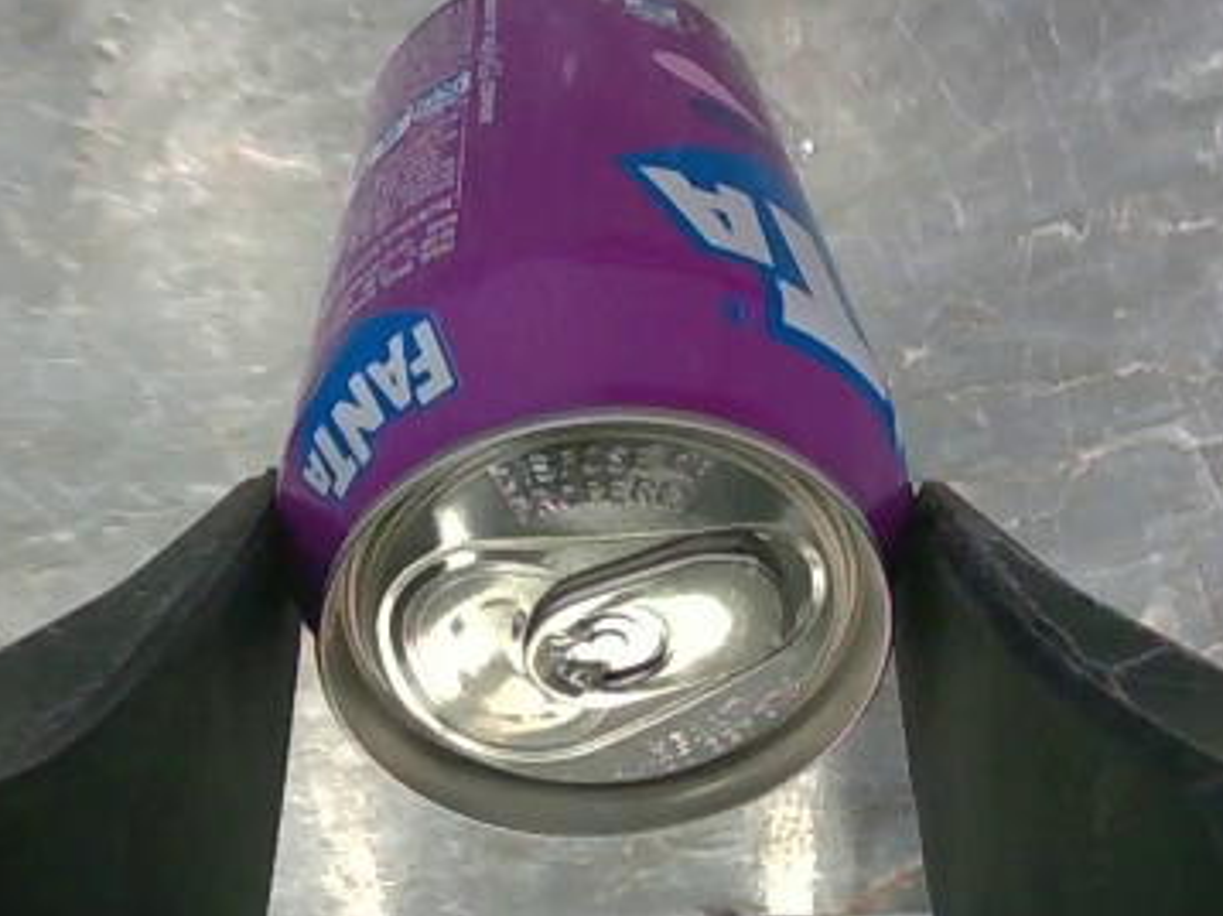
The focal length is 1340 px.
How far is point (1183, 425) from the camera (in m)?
0.33
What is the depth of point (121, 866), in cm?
8.9
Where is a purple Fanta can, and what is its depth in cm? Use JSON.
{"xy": [596, 490], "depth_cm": 11.7}
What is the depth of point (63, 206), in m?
0.30
